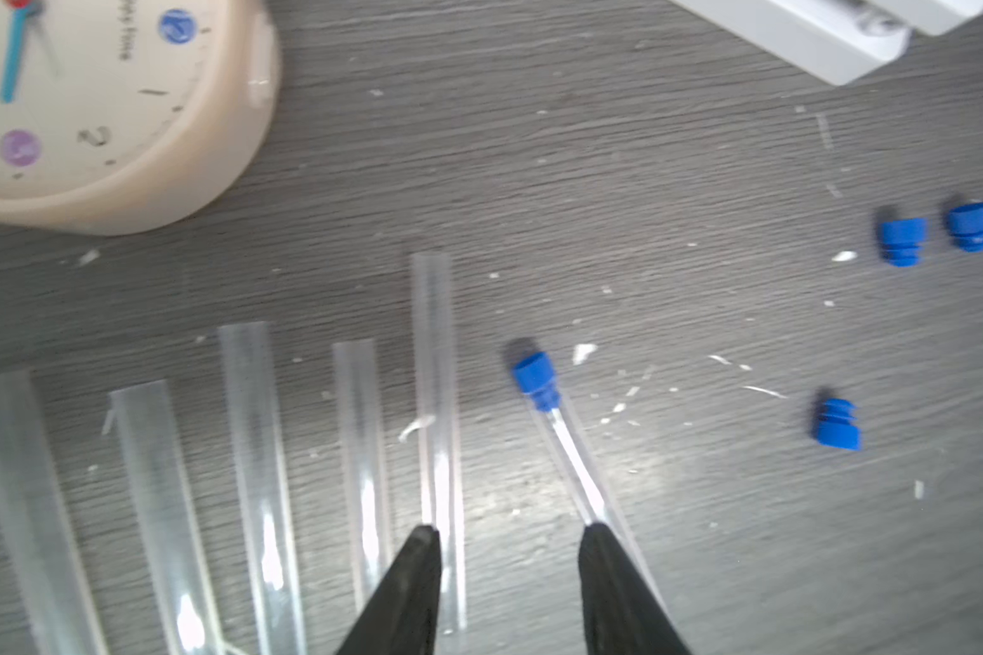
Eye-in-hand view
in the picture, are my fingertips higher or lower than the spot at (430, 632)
The fingertips are higher in the picture.
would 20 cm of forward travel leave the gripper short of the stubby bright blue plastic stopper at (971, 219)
Nope.
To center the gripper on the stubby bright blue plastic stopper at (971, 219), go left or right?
Right, judging by the image.
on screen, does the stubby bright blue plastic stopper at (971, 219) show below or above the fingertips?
In the 2D image, the stubby bright blue plastic stopper at (971, 219) is above the fingertips.
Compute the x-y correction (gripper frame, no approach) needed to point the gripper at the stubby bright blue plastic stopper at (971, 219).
It's 23.2 cm to the right and 3.3 cm up.
